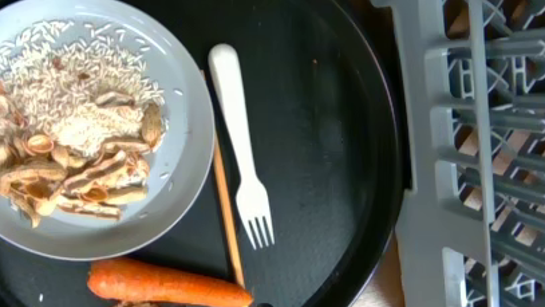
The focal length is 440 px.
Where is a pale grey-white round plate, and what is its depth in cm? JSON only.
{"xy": [74, 237], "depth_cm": 32.6}
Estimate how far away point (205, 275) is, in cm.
36.2
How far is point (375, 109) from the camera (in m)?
0.35
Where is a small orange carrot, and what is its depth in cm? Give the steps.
Position in the image: (125, 279)
Opposite edges: (89, 276), (244, 289)
Size in pixels = sqrt((244 - 89)^2 + (289 - 276)^2) = 156 px
Actual size ≈ 12.3 cm
Depth = focal length * actual size / size in pixels = 440 * 12.3 / 156 = 34.7 cm
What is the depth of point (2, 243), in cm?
32.4
